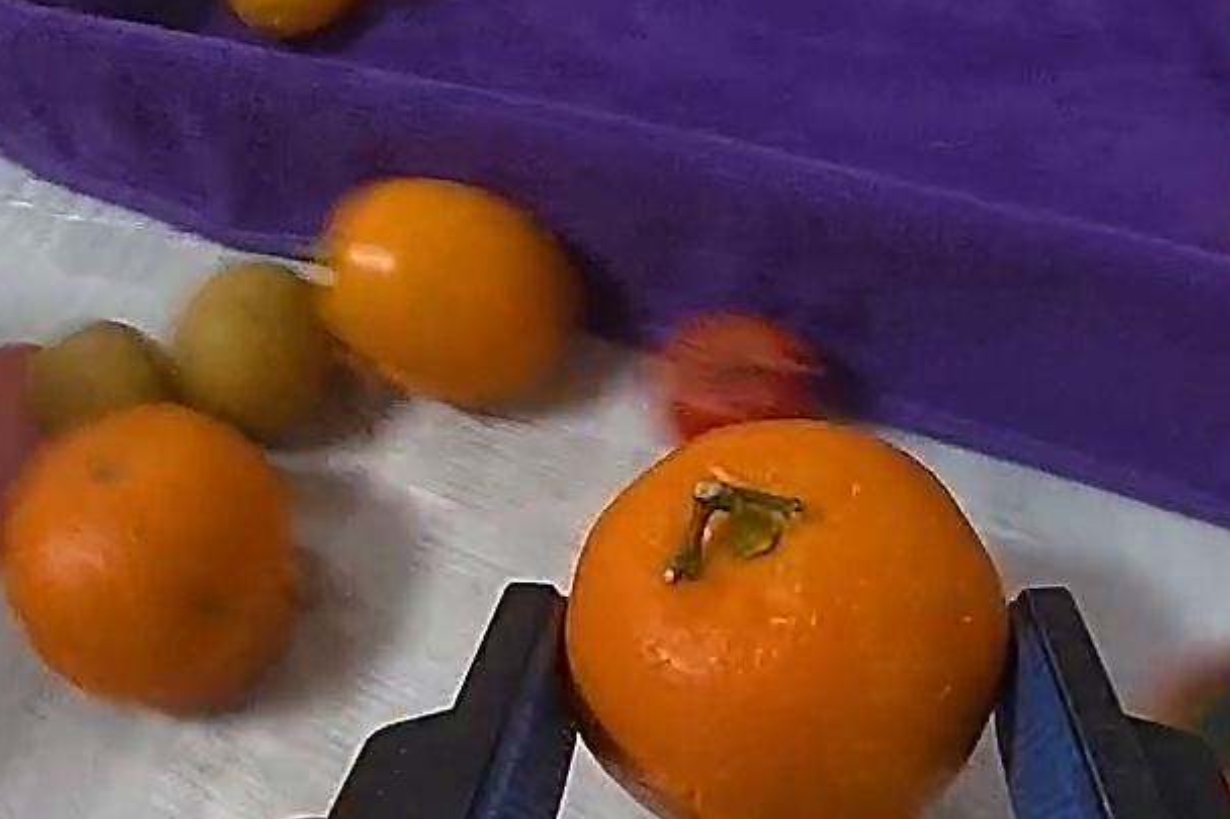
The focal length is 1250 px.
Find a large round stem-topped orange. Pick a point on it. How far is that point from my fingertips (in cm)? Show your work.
Where the fingertips would meet: pixel (799, 646), depth ~ 12.9 cm
Large round stem-topped orange: pixel (789, 619), depth ~ 10.0 cm
Forward = object depth - fingertip depth = 10.0 - 12.9 = -2.9 cm
Right of the fingertips ~ -0.1 cm
Down from the fingertips ~ -1.0 cm
Straight-line distance = sqrt(forward**2 + right**2 + down**2) = sqrt((-2.9)**2 + (-0.1)**2 + (-1.0)**2) = 3.1 cm
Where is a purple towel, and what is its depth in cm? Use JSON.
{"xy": [868, 35], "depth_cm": 24.3}
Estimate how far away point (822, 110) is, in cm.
22.6
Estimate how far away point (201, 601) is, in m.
0.133
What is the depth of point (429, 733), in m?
0.091
